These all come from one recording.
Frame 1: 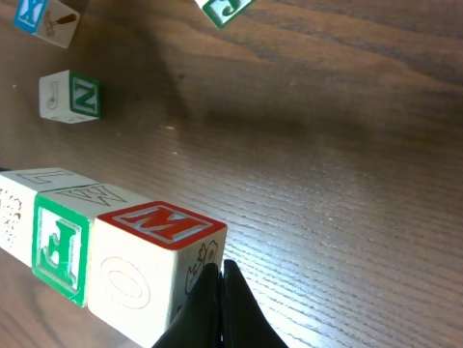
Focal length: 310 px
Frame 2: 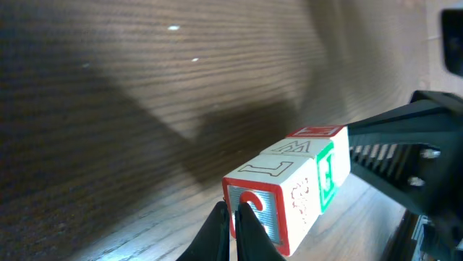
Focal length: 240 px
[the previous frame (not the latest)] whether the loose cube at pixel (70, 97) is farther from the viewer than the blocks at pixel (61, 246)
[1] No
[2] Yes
[2] Yes
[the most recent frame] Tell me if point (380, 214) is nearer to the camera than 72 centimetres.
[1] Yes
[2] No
[1] Yes
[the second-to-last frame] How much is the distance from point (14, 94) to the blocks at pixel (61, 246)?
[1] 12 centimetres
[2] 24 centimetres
[2] 24 centimetres
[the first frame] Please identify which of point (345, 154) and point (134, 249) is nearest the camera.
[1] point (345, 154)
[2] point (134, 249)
[2] point (134, 249)
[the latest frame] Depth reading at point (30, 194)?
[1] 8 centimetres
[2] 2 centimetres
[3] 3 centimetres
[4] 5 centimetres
[1] 8 centimetres
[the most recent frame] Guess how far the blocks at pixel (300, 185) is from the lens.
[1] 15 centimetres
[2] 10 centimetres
[2] 10 centimetres
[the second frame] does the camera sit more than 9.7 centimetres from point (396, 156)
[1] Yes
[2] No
[1] Yes
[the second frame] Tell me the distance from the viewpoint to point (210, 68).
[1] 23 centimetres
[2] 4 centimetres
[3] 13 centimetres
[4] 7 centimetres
[3] 13 centimetres
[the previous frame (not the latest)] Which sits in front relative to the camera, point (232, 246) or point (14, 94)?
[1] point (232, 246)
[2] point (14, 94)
[1] point (232, 246)
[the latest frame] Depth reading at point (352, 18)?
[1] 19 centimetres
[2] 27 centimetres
[2] 27 centimetres
